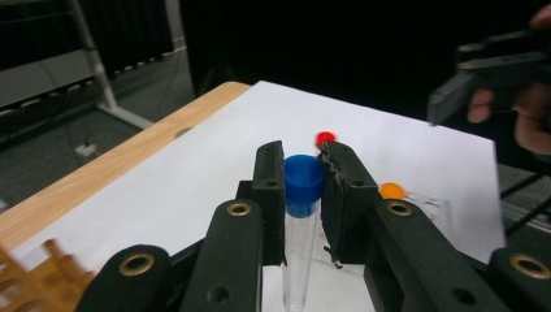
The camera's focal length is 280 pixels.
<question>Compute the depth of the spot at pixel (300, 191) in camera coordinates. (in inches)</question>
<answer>3.5 in.</answer>
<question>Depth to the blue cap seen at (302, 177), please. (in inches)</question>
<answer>3.6 in.</answer>
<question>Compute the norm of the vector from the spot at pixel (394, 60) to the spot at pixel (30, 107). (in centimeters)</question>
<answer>215.1 cm.</answer>
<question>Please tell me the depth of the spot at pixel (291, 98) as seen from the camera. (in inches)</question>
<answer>24.7 in.</answer>
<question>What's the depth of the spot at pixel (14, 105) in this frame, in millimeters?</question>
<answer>1737 mm.</answer>
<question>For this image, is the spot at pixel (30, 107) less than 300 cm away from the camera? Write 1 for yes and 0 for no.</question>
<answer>1</answer>
